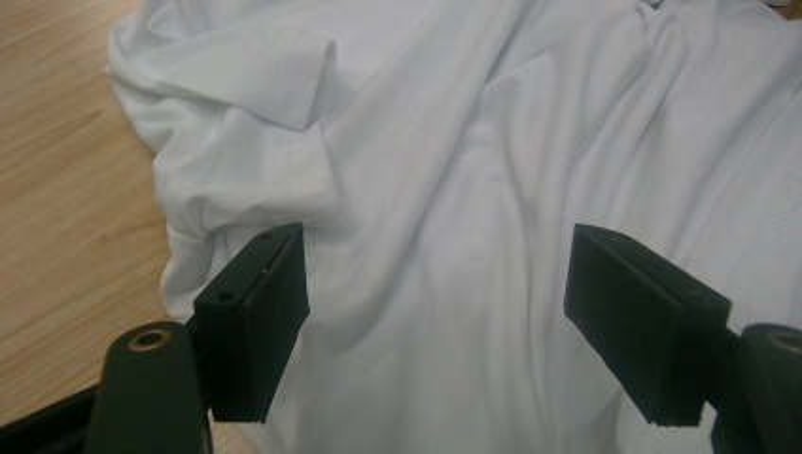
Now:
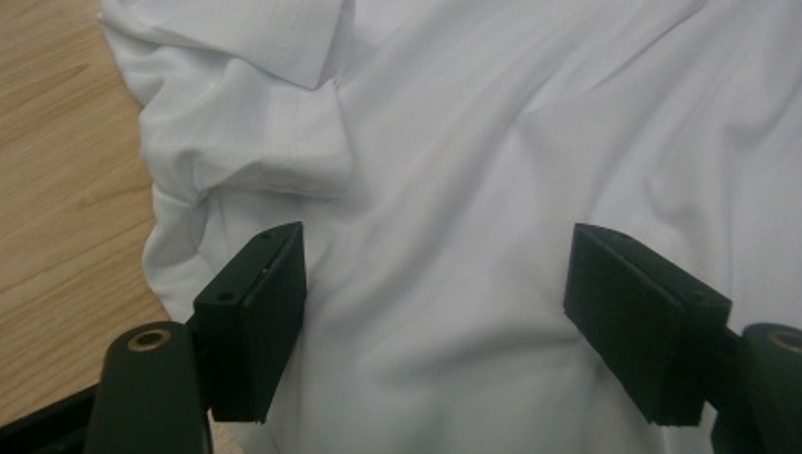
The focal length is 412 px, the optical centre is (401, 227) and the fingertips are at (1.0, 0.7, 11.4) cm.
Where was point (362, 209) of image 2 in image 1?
[350, 235]
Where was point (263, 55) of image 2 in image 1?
[258, 104]
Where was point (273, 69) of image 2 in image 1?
[266, 114]
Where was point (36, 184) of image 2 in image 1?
[62, 222]
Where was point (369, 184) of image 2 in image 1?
[355, 214]
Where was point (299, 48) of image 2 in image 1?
[289, 96]
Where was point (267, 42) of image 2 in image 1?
[261, 92]
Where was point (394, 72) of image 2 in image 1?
[374, 112]
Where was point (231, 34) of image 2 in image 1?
[228, 87]
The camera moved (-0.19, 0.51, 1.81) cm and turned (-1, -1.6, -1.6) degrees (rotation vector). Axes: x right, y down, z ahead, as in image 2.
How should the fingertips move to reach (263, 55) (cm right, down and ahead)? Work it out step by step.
In image 1: (258, 104)
Lens distortion: small
Corrected for the turn = (258, 104) rotated by (1, 1.6, 1.6) degrees = (274, 94)
Disparity in y = 94 - 55 = 39 px
Pixels from centre = 94 - 227 = -133 px
Depth = (focal length · move down - pixels from centre · move ahead) / disparity = (412 · 0.51 - (-133) · 1.81) / 39 = (210.12 - (-240.73)) / 39 = 450.85 / 39 = 11.6 cm
Right of the camera = (x - centre x) · depth / focal length = (263 - 401) · 11.6 / 412 = -3.9 cm
Down from the camera = (y - centre y) · depth / focal length = (55 - 227) · 11.6 / 412 = -4.8 cm
Offset = (right, down, depth) - fingertips = (-3.9, -4.8, 11.6) - (1.0, 0.7, 11.4) = (-4.9, -5.5, 0.2) cm
Would the fingertips close on that exact spot? no
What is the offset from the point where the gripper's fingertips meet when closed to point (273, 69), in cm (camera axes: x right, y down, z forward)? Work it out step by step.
In image 1: (266, 114)
Lens distortion: small
Corrected for the turn = (266, 114) rotated by (1, 1.6, 1.6) degrees = (281, 104)
Disparity in y = 104 - 69 = 35 px
Pixels from centre = 104 - 227 = -123 px
Depth = (focal length · move down - pixels from centre · move ahead) / disparity = (412 · 0.51 - (-123) · 1.81) / 35 = (210.12 - (-222.63)) / 35 = 432.75 / 35 = 12.4 cm
Right of the camera = (x - centre x) · depth / focal length = (273 - 401) · 12.4 / 412 = -3.9 cm
Down from the camera = (y - centre y) · depth / focal length = (69 - 227) · 12.4 / 412 = -4.8 cm
Offset = (right, down, depth) - fingertips = (-3.9, -4.8, 12.4) - (1.0, 0.7, 11.4) = (-4.9, -5.5, 1.0) cm
Would the fingertips close on that exact spot? no
